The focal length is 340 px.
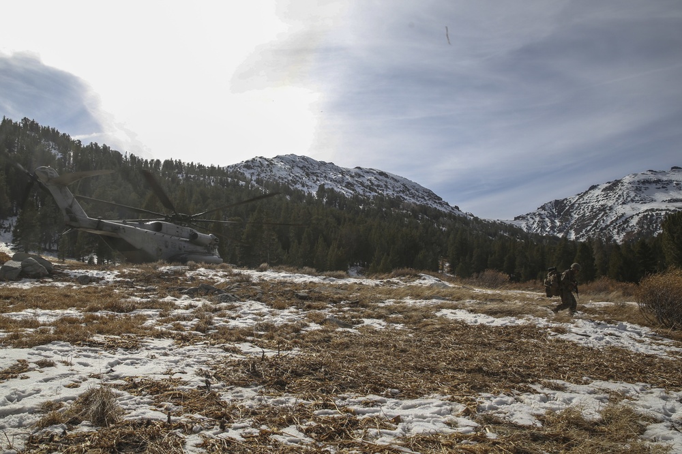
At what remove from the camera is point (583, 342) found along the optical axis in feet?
28.5

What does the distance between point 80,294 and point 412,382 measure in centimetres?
1221

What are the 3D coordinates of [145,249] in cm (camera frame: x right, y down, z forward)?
(-1323, 155, 2305)

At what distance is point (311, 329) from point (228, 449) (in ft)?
19.6

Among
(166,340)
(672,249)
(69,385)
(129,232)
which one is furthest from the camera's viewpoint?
(672,249)

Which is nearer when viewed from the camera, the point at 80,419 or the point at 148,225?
the point at 80,419

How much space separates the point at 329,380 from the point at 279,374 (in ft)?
2.65

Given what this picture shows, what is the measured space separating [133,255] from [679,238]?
59.1 m

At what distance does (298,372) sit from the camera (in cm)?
562

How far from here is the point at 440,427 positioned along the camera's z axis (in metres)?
4.15

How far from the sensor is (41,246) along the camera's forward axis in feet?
226

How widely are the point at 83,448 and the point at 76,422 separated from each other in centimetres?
67

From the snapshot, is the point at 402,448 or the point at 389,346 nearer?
the point at 402,448

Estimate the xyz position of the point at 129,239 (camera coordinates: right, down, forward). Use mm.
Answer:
(-13984, 833, 22469)

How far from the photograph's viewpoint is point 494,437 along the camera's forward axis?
393 centimetres

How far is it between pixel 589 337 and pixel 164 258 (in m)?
24.0

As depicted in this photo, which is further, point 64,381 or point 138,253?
point 138,253

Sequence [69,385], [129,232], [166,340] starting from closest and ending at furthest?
[69,385]
[166,340]
[129,232]

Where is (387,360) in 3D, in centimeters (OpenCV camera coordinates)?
(91, 263, 671)

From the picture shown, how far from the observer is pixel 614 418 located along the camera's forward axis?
439cm

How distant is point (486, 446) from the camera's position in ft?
11.9

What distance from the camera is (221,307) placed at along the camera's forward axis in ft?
37.2

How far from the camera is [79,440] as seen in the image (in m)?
3.38
